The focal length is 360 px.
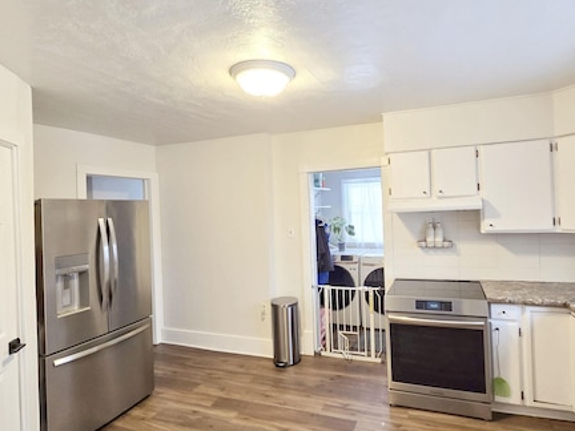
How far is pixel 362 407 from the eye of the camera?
9.16 ft

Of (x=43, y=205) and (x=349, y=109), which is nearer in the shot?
(x=43, y=205)

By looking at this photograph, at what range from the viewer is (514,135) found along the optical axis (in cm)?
273

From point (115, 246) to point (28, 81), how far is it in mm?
1216

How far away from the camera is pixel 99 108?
2.92 m

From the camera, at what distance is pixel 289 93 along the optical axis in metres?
2.65

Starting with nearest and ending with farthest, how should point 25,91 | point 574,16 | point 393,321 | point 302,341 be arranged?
1. point 574,16
2. point 25,91
3. point 393,321
4. point 302,341

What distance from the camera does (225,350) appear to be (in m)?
4.14

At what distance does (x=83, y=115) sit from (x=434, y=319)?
323cm

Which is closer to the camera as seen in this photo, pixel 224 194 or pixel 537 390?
pixel 537 390

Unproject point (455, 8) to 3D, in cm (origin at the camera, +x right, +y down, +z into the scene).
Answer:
(74, -90, 151)

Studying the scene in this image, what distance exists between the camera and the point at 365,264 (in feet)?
14.9

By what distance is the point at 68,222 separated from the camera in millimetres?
2606

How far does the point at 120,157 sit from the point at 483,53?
359 centimetres

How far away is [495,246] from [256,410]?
2.43 metres

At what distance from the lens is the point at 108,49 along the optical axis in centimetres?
194

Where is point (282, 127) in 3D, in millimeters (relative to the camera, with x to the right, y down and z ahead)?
(-27, -891, 3655)

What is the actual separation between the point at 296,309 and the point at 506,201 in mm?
2198

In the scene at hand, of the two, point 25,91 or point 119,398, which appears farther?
point 119,398

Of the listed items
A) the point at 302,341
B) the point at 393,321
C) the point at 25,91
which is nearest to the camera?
the point at 25,91

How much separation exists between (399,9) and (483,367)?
7.86 ft

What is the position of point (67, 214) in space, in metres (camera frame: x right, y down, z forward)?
(-1.48, 0.00, 2.60)

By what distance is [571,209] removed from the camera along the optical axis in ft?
8.28
